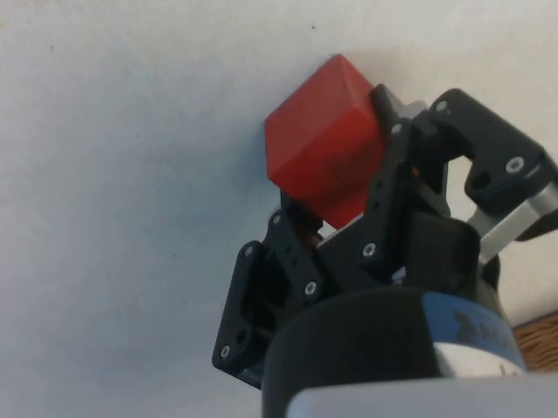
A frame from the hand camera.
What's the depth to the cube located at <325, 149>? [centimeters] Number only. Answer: 22.0
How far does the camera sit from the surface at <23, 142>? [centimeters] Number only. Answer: 26.2
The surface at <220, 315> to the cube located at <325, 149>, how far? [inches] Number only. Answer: 6.7
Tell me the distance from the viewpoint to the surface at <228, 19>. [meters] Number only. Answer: 0.232
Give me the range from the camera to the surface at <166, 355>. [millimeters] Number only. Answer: 372
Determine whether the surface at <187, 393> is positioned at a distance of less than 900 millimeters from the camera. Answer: Yep.
